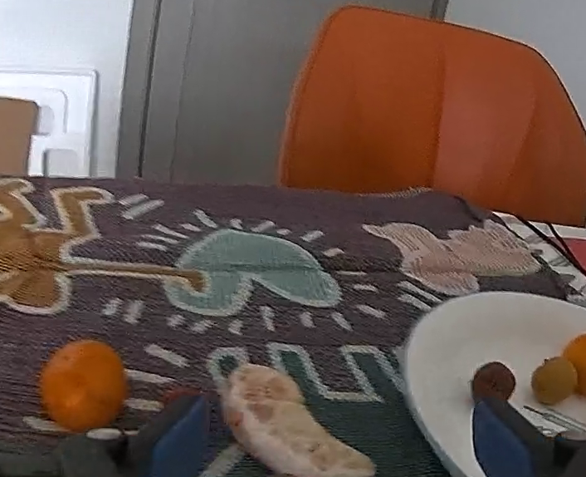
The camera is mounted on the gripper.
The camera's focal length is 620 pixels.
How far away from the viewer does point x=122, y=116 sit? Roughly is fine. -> about 164 centimeters
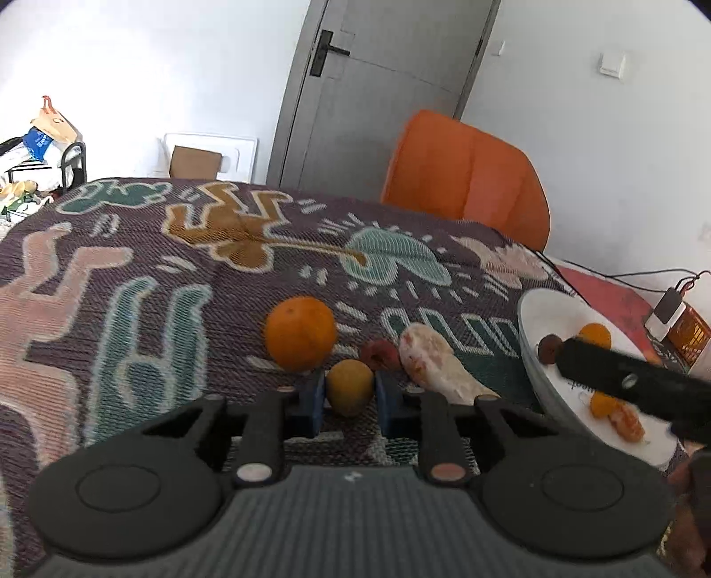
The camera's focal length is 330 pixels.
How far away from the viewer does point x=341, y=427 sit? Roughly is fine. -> about 16 centimeters
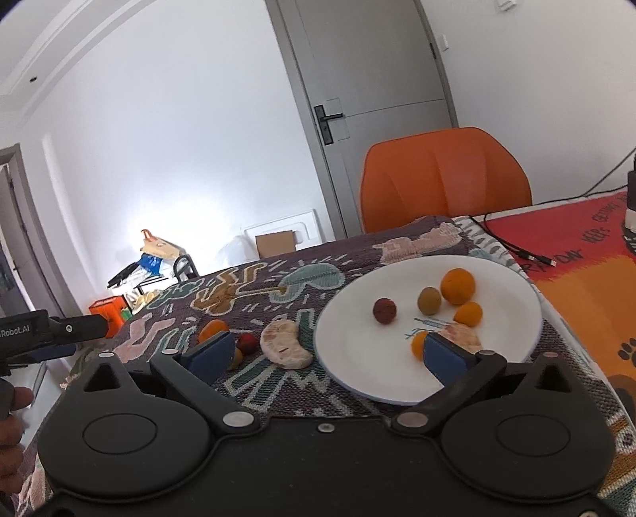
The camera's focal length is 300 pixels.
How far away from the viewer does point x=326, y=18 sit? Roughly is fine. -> about 128 centimeters
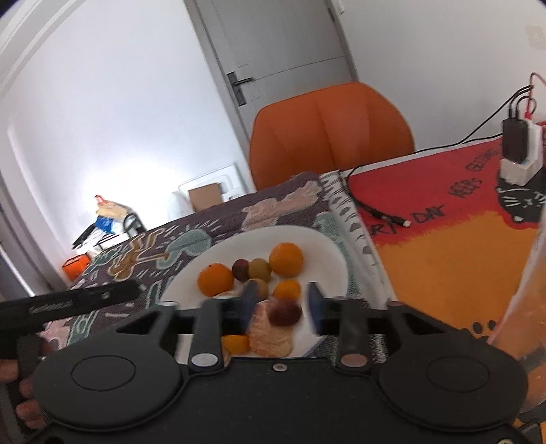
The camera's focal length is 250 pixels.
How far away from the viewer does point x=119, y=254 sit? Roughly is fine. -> about 52 centimeters
